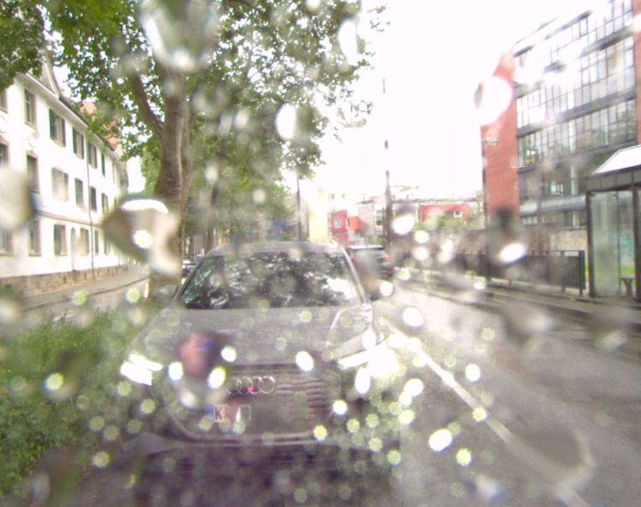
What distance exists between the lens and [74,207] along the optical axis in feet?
104

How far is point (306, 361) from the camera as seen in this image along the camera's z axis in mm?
3359

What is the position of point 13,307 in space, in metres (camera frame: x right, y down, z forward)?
(-10.72, 1.86, 19.13)

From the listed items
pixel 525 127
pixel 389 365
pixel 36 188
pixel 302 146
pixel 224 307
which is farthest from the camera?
pixel 525 127

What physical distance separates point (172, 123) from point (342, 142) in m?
9.35

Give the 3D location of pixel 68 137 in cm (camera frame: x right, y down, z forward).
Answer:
(-1434, -650, 3112)

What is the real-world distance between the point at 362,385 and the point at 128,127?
1925cm

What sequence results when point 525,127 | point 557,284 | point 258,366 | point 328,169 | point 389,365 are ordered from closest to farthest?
point 258,366 → point 389,365 → point 557,284 → point 328,169 → point 525,127

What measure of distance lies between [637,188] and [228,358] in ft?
31.7

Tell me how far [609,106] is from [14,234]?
116ft

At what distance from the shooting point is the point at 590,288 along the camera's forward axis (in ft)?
38.3

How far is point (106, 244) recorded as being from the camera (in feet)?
132

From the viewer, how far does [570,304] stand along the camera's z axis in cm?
1223

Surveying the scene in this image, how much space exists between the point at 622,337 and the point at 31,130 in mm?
25322

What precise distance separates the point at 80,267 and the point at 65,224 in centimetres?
347

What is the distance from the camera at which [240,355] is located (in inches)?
137

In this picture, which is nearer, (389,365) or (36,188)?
(389,365)

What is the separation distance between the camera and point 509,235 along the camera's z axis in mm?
34919

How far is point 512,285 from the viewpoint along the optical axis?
1567 centimetres

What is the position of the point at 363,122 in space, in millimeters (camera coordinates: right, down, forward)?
(1391, -4308, 18271)

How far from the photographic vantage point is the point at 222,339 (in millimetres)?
3811

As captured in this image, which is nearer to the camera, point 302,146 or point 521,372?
point 521,372

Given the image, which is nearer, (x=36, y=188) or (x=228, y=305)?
(x=228, y=305)
